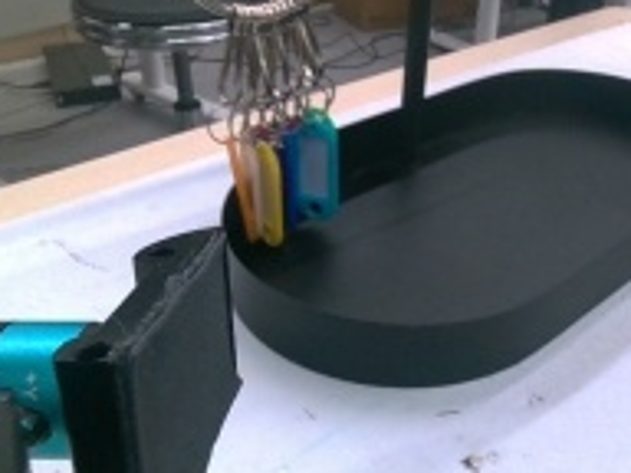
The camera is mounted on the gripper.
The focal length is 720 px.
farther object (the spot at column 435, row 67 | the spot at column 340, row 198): spot at column 435, row 67
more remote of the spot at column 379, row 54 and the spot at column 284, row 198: spot at column 379, row 54
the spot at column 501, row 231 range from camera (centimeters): 34.3
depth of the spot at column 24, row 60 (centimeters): 237.2
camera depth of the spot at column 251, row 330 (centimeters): 28.2
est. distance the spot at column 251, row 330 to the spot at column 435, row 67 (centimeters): 34.4
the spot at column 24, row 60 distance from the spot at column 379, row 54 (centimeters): 113.7
